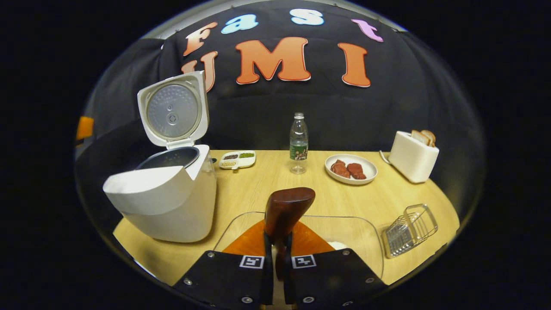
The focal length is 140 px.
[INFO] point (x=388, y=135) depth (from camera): 553 millimetres
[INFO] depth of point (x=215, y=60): 484 millimetres
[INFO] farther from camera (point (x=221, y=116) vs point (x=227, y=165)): Point (x=221, y=116)
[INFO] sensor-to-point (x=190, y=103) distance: 282 millimetres
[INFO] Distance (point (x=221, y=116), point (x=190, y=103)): 391 millimetres
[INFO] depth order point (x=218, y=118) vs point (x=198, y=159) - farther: Point (x=218, y=118)
